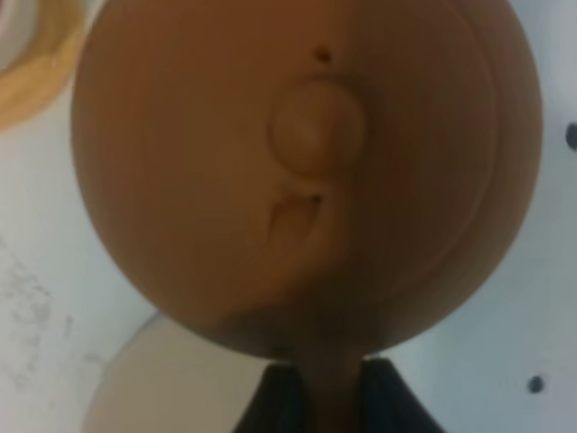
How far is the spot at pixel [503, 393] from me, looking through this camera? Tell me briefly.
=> That's 0.263 meters.
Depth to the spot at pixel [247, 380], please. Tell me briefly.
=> It's about 0.236 meters away.
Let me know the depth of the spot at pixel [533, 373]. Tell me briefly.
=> 0.265 meters or so.
